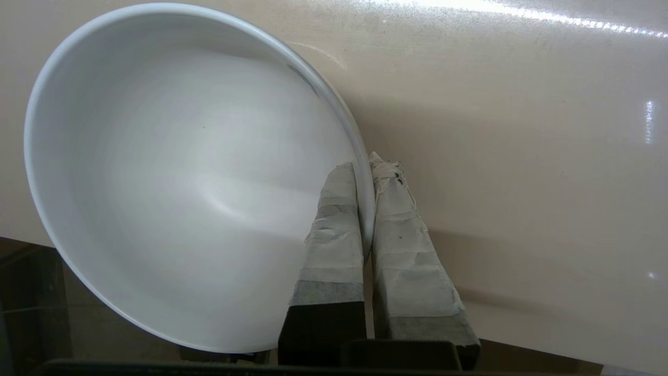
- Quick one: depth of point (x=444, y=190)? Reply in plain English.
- Depth: 18.2 cm.
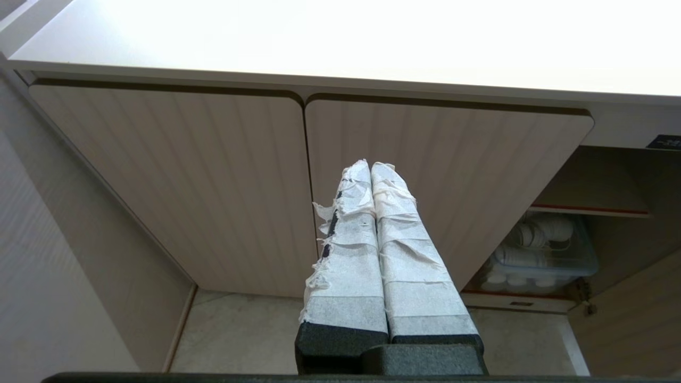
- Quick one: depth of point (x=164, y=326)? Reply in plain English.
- Depth: 112.2 cm.
